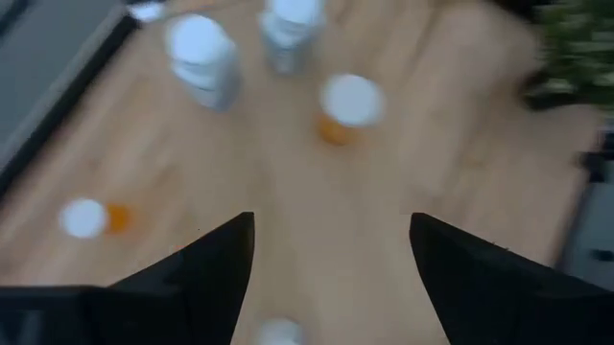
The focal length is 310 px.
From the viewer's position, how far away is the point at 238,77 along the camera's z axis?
1.021 ft

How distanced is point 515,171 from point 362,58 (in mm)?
303

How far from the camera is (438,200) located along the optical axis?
1.546 feet

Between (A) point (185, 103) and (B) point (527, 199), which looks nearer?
(A) point (185, 103)

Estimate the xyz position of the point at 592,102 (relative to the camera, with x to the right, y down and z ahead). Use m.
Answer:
(0.342, -0.089, 0.371)

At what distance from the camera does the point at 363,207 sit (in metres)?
0.308

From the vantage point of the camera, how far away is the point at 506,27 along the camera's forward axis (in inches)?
20.68

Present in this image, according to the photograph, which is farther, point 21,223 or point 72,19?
point 72,19

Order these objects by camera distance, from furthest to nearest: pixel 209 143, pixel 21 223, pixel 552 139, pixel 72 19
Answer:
pixel 552 139 > pixel 72 19 > pixel 21 223 > pixel 209 143

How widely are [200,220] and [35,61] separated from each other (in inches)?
14.91

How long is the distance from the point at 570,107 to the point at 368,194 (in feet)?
1.478

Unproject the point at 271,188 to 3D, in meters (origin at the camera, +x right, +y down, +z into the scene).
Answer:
(-0.037, 0.012, 0.301)

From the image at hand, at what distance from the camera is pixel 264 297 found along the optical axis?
286mm

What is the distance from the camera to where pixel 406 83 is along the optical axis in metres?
0.492

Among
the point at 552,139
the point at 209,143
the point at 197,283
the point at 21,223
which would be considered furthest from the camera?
the point at 552,139

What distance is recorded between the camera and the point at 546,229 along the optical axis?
1.582ft

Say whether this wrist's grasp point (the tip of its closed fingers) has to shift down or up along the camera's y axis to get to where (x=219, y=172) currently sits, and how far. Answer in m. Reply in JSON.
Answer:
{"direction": "up", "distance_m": 0.022}

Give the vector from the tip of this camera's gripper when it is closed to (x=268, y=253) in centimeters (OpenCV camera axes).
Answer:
(-4.9, 5.4, 18.2)

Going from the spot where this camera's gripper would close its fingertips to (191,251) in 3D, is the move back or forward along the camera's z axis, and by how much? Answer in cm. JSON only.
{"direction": "back", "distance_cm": 3.6}

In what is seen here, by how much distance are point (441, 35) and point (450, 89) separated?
0.094 meters

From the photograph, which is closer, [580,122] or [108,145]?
[108,145]

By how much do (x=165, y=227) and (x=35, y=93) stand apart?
0.261 metres

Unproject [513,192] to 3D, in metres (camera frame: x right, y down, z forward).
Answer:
(0.322, 0.026, 0.485)

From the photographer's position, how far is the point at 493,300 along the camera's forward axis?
6.7 centimetres

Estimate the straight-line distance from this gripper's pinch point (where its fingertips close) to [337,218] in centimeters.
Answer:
19.6

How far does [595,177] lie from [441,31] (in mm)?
348

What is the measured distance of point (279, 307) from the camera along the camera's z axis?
0.286 meters
